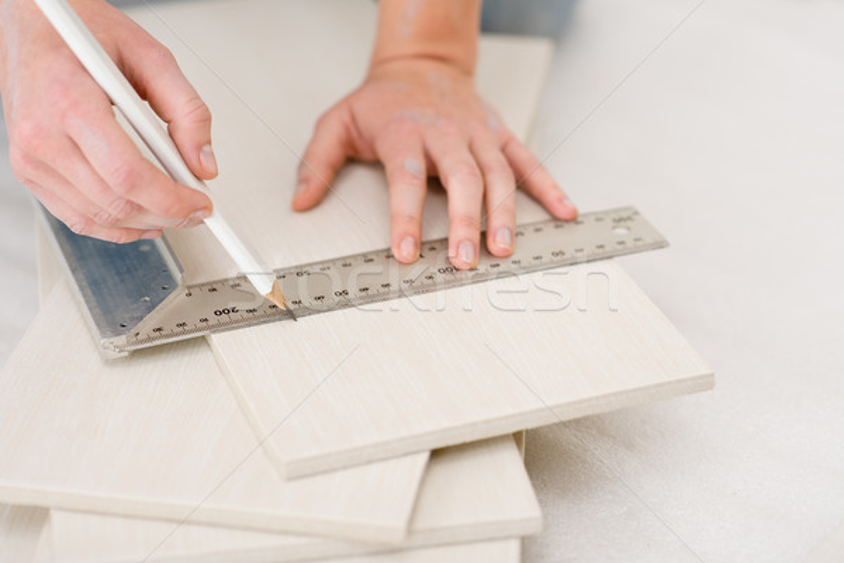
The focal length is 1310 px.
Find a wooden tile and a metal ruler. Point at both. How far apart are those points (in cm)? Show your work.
Wooden tile: at (460, 368), depth ≈ 55.2 cm
Metal ruler: at (320, 279), depth ≈ 60.5 cm
Offset in the image plane ≈ 7.3 cm
Depth offset = 60.5 - 55.2 = 5.3 cm
Straight-line distance = sqrt(offset in the image plane^2 + depth offset^2) = sqrt(7.3^2 + 5.3^2) = 9.0 cm
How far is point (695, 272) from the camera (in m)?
0.710
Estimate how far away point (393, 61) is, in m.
0.746
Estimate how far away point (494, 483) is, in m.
0.524
